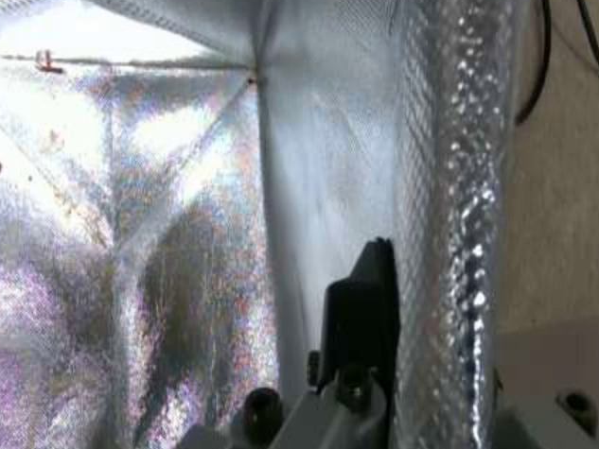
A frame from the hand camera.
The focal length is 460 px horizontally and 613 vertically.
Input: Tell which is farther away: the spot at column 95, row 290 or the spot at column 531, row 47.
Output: the spot at column 531, row 47
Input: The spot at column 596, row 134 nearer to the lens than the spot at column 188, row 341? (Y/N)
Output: N
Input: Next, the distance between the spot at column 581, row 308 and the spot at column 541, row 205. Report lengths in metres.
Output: approx. 0.076 m
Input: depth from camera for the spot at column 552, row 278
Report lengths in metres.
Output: approx. 0.369 m
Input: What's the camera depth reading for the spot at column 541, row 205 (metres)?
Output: approx. 0.381 m
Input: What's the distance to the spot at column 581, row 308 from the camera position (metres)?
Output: approx. 0.371 m
